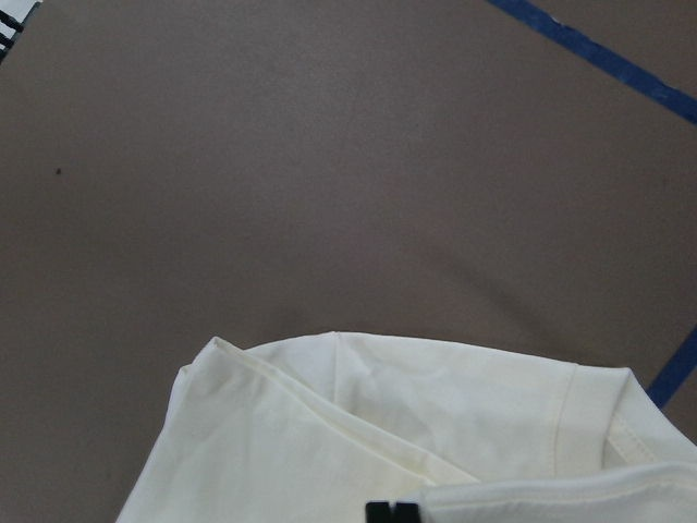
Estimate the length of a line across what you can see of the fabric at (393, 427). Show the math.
Actual size ≈ 25.2 cm
Edge pixels: (163, 427), (673, 427)
Apparent size = 673 - 163 = 510 px
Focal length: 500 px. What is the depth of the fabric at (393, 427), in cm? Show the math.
Depth = focal length * actual size / apparent size = 500 * 25.2 / 510 = 24.7 cm
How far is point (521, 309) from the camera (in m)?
0.24
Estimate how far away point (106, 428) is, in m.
0.28
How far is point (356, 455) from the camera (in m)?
0.25
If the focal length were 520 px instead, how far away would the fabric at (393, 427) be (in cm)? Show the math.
Depth = focal length * actual size / apparent size = 520 * 25.2 / 510 = 25.7 cm
